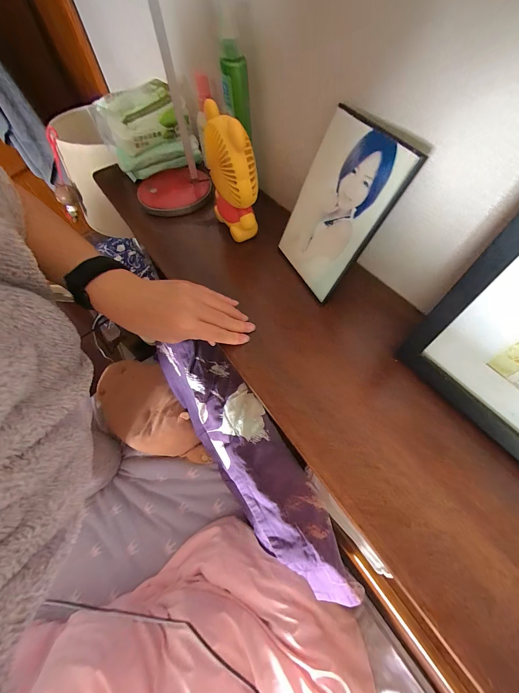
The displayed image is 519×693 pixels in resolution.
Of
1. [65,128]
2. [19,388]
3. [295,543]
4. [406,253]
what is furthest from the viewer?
[65,128]

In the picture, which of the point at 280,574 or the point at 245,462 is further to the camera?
the point at 280,574

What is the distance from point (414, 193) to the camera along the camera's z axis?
0.920 feet

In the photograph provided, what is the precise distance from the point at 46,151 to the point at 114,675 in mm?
1788

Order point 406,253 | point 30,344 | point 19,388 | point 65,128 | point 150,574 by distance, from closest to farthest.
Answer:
point 19,388 < point 30,344 < point 406,253 < point 150,574 < point 65,128

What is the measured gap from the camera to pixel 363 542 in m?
0.50

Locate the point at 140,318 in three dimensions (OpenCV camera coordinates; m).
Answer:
(-0.125, -0.029, 0.282)

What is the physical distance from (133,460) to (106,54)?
1.22 m

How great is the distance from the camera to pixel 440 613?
21.1cm

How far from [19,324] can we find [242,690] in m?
0.64

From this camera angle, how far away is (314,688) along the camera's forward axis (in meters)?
0.44

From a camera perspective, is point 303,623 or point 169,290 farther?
point 303,623

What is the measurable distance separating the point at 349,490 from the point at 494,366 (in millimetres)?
177

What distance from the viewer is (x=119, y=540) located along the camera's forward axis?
0.72 metres

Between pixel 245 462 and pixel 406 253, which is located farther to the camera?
pixel 245 462

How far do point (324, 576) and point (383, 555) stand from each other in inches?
10.58

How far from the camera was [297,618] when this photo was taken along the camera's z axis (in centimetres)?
50.0

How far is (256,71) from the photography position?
1.318 feet

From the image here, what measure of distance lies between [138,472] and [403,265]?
2.908ft

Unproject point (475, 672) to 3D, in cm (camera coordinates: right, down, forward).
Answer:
(15.8, 23.9, 19.7)

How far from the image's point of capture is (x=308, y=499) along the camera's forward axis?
1.520ft

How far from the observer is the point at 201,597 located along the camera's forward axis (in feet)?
1.77

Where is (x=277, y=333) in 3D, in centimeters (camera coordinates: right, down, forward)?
(2.3, -1.6, 34.5)
